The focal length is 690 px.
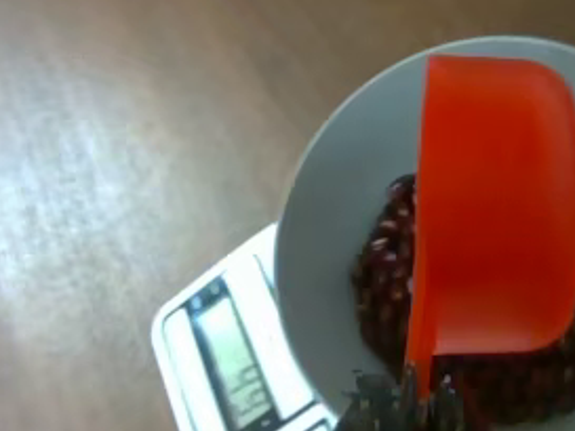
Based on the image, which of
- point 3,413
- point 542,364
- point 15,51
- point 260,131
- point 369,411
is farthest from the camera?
point 15,51

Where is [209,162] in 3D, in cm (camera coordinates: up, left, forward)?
(2.6, 3.6, 34.4)

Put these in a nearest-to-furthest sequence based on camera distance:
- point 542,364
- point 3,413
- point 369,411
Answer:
point 369,411, point 542,364, point 3,413

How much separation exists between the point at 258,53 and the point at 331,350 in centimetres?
19.2

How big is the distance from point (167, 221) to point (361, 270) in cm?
14.9

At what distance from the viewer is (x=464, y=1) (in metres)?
0.301

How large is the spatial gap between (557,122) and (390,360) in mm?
126

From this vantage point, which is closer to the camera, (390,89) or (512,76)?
(512,76)

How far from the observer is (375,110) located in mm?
211

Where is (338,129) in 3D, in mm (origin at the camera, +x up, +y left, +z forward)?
(27, -16, 212)

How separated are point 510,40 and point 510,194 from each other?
0.359 feet

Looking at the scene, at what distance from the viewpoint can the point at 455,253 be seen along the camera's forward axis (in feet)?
0.321

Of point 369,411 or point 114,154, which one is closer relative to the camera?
point 369,411

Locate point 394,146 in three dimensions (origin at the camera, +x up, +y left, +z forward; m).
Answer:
(0.023, -0.035, 0.221)

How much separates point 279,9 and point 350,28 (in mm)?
46

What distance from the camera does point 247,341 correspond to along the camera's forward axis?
281 millimetres

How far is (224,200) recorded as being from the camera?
333 mm

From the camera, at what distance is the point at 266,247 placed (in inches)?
11.27

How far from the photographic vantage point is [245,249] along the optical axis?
29.2cm

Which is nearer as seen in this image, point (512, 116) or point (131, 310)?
point (512, 116)

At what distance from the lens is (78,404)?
13.30 inches

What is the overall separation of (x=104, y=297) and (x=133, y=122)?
91 millimetres

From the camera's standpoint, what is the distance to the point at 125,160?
1.218ft
